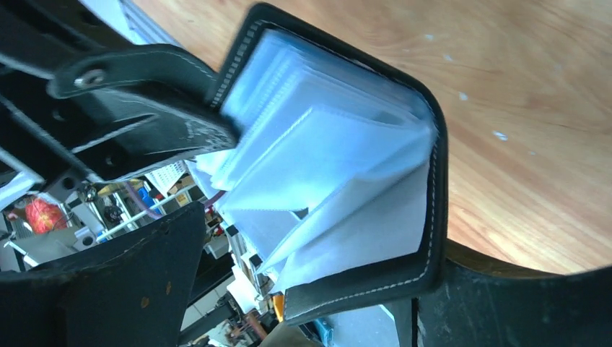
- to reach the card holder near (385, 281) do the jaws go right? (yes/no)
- Yes
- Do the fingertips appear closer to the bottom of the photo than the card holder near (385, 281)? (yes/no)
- No.
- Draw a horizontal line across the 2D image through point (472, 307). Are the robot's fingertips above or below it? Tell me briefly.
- In the 2D image, the robot's fingertips are above point (472, 307).
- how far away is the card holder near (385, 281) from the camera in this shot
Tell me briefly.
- Somewhere near 7.6cm.
